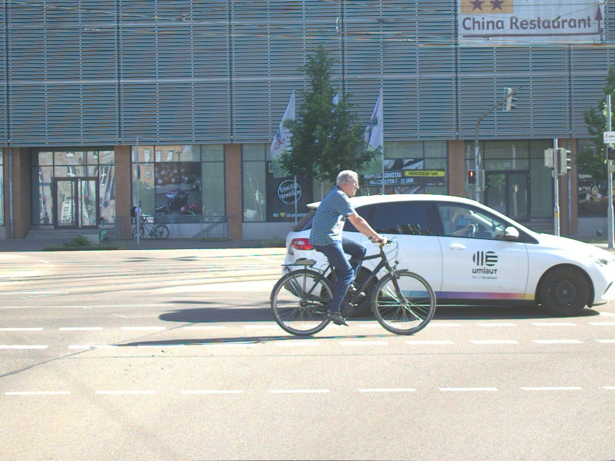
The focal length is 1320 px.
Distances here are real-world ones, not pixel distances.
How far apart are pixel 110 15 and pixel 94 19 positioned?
795 mm

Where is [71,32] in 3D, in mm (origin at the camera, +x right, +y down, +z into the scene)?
(-11358, -9488, 63317)

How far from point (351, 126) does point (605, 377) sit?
1707 inches

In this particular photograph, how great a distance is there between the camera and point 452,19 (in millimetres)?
62494

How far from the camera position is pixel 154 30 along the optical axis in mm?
63132

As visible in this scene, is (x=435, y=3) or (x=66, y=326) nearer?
(x=66, y=326)

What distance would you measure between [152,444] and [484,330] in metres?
7.56

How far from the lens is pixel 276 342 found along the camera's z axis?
45.7 ft

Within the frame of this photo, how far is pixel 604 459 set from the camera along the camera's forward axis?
8071mm

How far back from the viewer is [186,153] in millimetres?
63595

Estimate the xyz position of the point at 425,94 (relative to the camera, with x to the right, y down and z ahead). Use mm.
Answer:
(5610, -6411, 62562)

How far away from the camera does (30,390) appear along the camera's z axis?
417 inches

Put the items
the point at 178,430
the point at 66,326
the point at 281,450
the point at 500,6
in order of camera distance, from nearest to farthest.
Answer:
the point at 281,450 → the point at 178,430 → the point at 66,326 → the point at 500,6

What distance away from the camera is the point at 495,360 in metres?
12.5

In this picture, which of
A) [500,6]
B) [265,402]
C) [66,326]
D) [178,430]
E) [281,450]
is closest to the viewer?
[281,450]

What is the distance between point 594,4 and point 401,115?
10466 mm

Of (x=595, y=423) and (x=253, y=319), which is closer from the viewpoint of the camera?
(x=595, y=423)

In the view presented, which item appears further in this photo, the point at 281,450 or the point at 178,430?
the point at 178,430

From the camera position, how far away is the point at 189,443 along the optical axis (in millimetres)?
8320

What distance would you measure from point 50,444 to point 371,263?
666 cm

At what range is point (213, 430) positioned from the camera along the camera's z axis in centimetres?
879

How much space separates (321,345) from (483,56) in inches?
1986

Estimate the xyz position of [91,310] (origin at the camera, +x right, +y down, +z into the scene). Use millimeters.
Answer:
(-2868, 1057, 17454)
